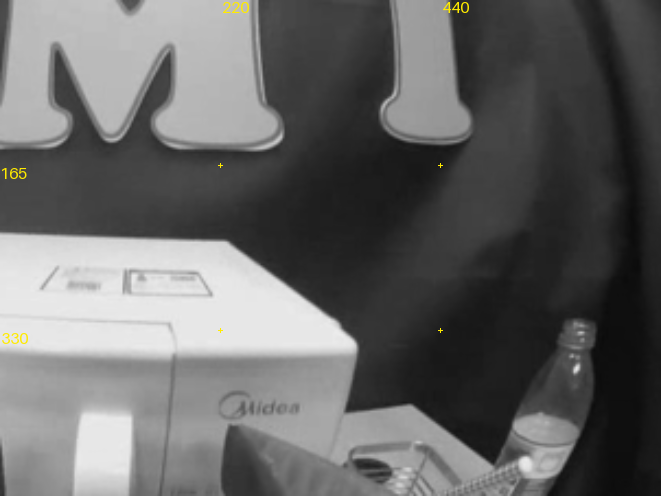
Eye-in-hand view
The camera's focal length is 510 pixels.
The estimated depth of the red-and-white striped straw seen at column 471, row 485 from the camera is 29.7 centimeters.
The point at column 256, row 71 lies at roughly 51.3 centimeters from the camera.
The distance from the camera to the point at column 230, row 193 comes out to 51.4 centimeters.
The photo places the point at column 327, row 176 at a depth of 54.9 centimeters.
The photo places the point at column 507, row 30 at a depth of 63.1 centimeters.
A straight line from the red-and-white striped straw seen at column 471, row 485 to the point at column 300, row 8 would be 54.1 centimeters long.
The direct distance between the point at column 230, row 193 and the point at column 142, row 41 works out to 20.6 centimeters.
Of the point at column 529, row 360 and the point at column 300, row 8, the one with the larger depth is the point at column 529, row 360.
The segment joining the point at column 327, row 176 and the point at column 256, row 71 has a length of 14.7 centimeters.
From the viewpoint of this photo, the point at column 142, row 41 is 47.0 centimeters away.
